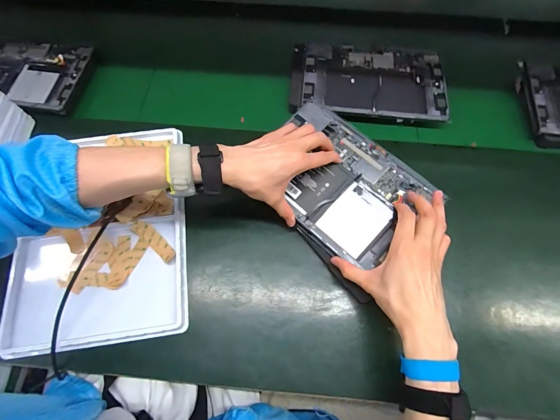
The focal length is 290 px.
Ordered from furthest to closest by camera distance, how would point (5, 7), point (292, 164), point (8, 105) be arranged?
point (5, 7), point (8, 105), point (292, 164)

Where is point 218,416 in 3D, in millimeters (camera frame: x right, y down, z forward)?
(-91, 305, 436)

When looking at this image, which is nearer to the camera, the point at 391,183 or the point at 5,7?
the point at 391,183

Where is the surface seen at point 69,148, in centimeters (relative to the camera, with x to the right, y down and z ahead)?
(-21.3, -6.2, 29.8)

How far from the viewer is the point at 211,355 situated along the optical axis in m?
0.394

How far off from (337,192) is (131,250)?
31.6 centimetres

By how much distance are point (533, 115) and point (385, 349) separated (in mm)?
476

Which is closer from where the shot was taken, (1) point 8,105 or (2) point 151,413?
(2) point 151,413

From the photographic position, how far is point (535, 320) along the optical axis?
0.401 metres

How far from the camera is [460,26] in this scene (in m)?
0.631

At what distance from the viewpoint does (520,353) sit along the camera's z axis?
38.7 centimetres

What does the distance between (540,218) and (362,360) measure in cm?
33.6

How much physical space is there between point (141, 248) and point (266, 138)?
24.7 centimetres

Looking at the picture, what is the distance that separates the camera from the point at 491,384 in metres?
0.370

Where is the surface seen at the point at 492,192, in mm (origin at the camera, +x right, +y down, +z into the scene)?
(328, -27, 455)

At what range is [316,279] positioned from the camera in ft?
1.405

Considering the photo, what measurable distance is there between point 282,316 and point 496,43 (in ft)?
2.286

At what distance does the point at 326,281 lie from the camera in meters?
0.426

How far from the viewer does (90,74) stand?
21.63 inches

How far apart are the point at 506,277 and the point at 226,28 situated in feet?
2.425

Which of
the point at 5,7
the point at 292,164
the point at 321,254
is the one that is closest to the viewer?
the point at 292,164

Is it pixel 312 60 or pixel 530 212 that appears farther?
pixel 312 60

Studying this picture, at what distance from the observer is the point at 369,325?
39.8 centimetres
